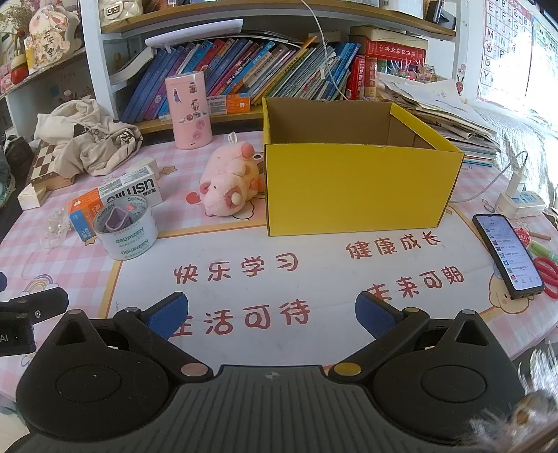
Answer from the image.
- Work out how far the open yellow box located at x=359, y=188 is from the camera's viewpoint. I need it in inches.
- The camera is 10.6 inches from the open yellow box located at x=359, y=188.
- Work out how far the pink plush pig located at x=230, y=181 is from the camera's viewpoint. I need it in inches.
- The camera is 12.5 inches from the pink plush pig located at x=230, y=181.
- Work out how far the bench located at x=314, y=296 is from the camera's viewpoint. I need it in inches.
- The camera is 9.9 inches from the bench located at x=314, y=296.
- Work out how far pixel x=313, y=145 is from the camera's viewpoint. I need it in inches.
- The camera is 9.2 inches from pixel x=313, y=145.
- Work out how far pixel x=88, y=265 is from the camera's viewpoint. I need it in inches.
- The camera is 11.3 inches from pixel x=88, y=265.
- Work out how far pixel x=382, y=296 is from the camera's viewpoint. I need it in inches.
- The camera is 9.6 inches from pixel x=382, y=296.
